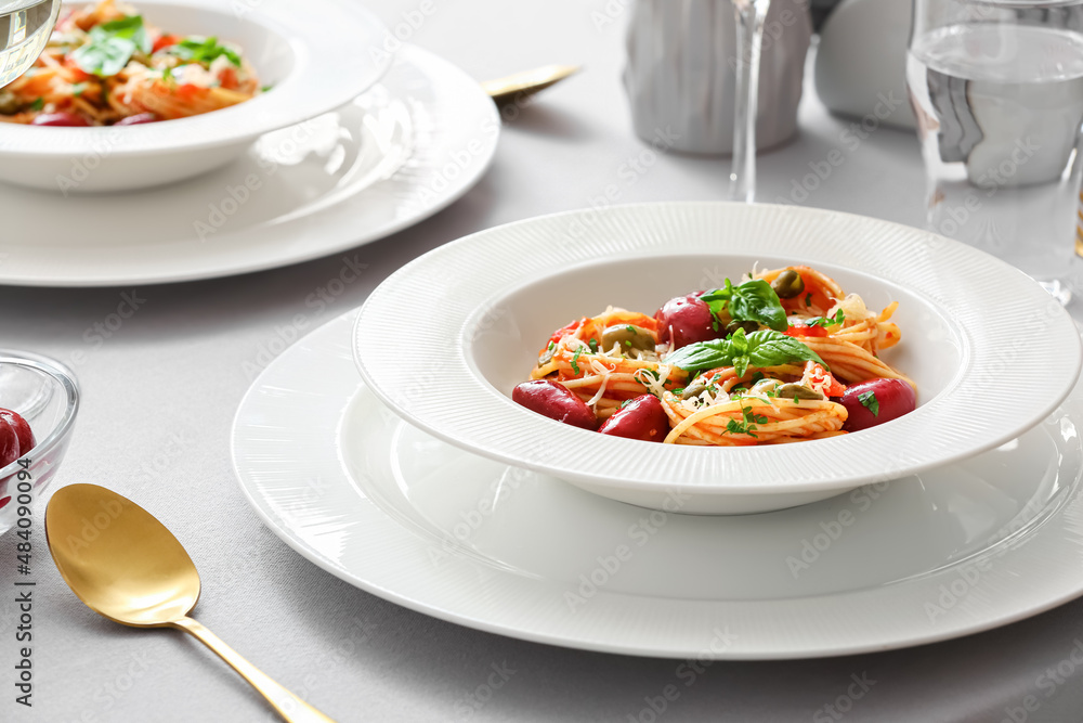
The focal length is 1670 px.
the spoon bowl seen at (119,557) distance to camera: 56.7 cm
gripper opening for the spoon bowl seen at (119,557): 3.7 cm
